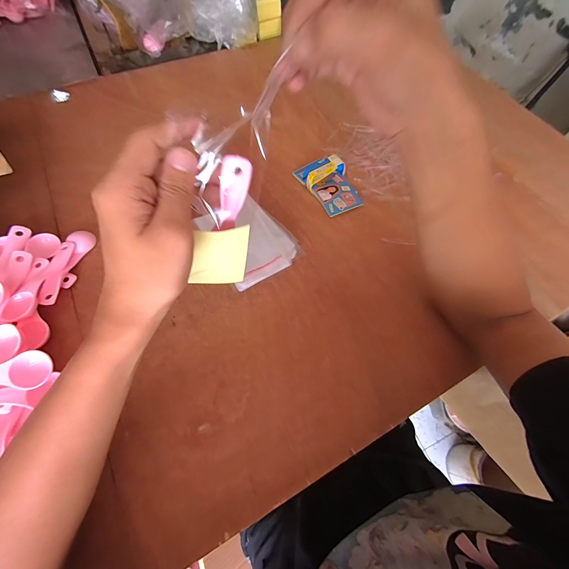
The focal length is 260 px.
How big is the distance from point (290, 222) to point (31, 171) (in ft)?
1.40

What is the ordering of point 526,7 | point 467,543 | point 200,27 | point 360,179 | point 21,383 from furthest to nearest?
point 526,7
point 200,27
point 360,179
point 21,383
point 467,543

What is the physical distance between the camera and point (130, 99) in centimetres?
51.7

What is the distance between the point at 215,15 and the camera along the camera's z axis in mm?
549

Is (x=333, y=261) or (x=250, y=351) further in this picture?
(x=333, y=261)

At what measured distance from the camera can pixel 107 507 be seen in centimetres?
24.4

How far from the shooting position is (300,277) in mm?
354

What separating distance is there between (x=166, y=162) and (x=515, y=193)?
542 mm

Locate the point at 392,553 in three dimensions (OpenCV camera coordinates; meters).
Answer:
(0.109, 0.271, 0.265)

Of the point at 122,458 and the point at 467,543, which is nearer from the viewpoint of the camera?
the point at 467,543

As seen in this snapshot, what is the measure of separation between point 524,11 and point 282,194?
112.9cm

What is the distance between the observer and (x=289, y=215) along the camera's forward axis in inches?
15.77

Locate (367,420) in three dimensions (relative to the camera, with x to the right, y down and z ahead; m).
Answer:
(0.088, 0.146, 0.281)

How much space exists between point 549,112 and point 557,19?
241 millimetres

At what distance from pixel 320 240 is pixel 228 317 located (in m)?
0.17

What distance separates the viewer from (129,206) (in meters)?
0.15

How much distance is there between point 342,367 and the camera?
1.004 ft

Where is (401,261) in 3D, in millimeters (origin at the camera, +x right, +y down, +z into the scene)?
(159, -31, 357)

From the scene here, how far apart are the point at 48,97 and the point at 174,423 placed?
64.3 cm

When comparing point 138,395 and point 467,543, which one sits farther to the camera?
point 138,395

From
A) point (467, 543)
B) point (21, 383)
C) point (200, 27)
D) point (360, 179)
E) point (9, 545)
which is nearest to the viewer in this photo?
point (9, 545)

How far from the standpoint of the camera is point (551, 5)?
0.78m

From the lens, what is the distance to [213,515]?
0.24 meters
